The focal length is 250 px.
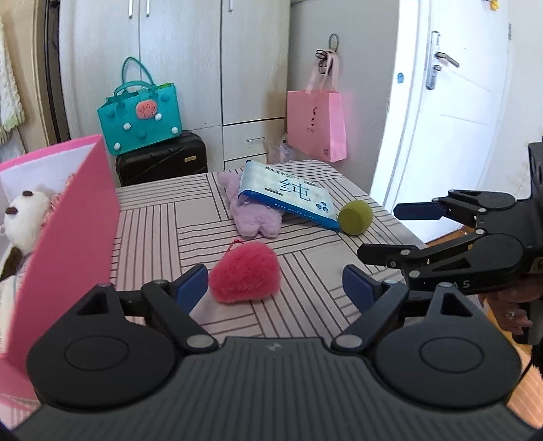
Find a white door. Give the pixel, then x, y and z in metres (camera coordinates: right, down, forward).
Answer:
(448, 102), at (0.678, -0.415, 0.742)

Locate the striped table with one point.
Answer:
(305, 268)

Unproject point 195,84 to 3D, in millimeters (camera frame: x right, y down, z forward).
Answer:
(-335, -538, 962)

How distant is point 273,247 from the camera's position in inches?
10.68

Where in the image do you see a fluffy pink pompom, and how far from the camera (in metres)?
[244,276], 0.198 metres

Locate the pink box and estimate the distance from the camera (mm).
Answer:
(68,221), 139 mm

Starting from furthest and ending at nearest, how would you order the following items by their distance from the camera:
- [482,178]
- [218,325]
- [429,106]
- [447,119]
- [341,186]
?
[482,178]
[447,119]
[429,106]
[341,186]
[218,325]

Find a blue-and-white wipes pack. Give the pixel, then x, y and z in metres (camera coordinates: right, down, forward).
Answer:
(288,197), at (0.018, -0.014, 0.288)

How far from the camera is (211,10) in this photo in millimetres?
800

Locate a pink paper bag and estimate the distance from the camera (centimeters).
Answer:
(316, 126), 93.1 centimeters

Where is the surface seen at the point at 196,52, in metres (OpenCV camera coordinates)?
(-0.323, -0.661, 0.880)

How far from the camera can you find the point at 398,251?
0.172 meters

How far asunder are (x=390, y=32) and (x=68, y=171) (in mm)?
852

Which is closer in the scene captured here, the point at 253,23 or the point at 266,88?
the point at 253,23

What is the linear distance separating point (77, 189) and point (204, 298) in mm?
147

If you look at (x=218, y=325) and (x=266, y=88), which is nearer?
(x=218, y=325)

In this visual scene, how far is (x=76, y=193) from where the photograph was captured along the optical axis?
16.2 centimetres

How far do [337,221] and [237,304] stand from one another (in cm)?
15.3

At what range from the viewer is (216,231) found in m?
0.289

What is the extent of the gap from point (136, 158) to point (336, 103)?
0.731m

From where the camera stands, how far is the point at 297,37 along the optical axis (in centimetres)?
101.9

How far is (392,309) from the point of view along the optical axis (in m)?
0.078

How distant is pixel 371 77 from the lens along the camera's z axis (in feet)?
2.311
